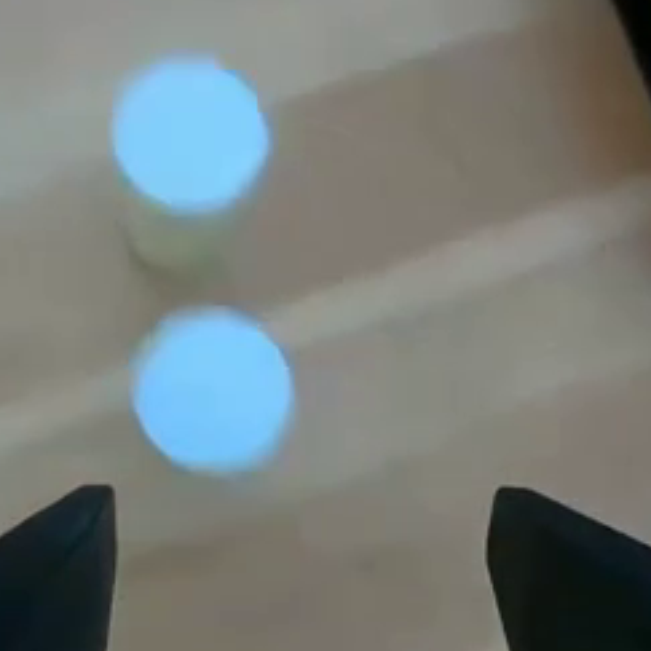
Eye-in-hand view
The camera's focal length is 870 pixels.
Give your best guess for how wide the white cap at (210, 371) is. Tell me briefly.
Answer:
roughly 2.6 centimetres
